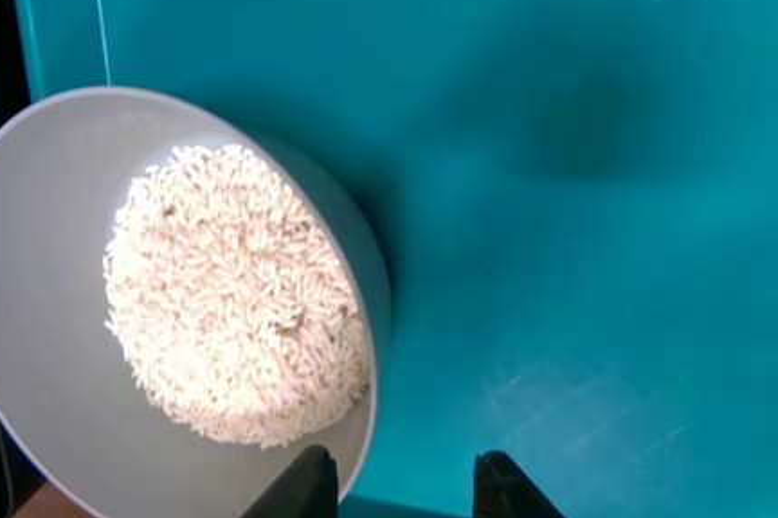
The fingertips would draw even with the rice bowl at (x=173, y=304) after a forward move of 78 mm.
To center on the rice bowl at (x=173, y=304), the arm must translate left.
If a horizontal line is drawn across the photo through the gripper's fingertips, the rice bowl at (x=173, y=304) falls above it.
